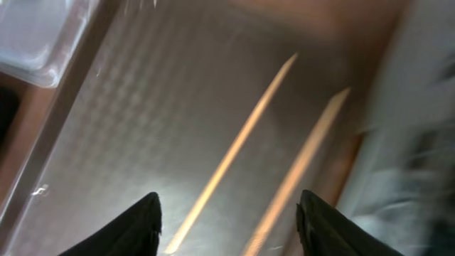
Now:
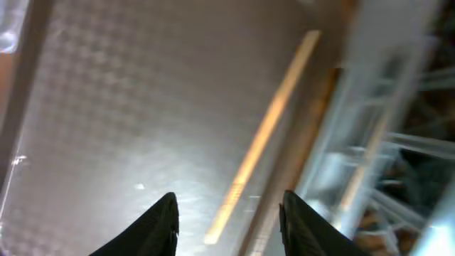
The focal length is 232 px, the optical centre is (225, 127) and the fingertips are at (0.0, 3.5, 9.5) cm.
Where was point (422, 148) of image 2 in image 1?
out of view
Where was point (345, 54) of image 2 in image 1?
[371, 117]
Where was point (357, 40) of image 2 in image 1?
[384, 104]
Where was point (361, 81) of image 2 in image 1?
[392, 142]
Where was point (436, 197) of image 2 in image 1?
out of view
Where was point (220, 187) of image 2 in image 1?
[239, 237]
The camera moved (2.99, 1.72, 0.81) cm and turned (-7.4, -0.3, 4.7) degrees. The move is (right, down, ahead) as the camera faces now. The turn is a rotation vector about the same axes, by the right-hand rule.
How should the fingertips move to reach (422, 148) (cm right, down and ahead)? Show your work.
Match in image 1: out of view, so can't triangulate
Depth ≈ 21.4 cm
Right of the camera ≈ 18.5 cm
Down from the camera ≈ 2.1 cm
From the fingertips = (right, down, depth) - fingertips = (18.5, 2.1, 21.4) - (0.0, 3.5, 9.5) = (18.5, -1.4, 11.9) cm
Would closing now pinch that exact spot? no
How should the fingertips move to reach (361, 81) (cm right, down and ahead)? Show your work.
Match in image 1: (392, 142)
Lens distortion: small
Without the rotation = (392, 142) rotated by (7.4, 0.3, -4.7) degrees = (394, 98)
Disparity in x = 394 - 361 = 33 px
Pixels from centre = 394 - 225 = 169 px
Depth = (focal length * move right - pixels from centre * move ahead) / disparity = (232 * 2.99 - 169 * 0.81) / 33 = (693.68 - 136.89) / 33 = 556.79 / 33 = 16.9 cm
Right of the camera = (x - centre x) * depth / focal length = (361 - 225) * 16.9 / 232 = 9.9 cm
Down from the camera = (y - centre y) * depth / focal length = (81 - 127) * 16.9 / 232 = -3.4 cm
From the fingertips = (right, down, depth) - fingertips = (9.9, -3.4, 16.9) - (0.0, 3.5, 9.5) = (9.9, -6.9, 7.4) cm
Would closing now pinch that exact spot? no
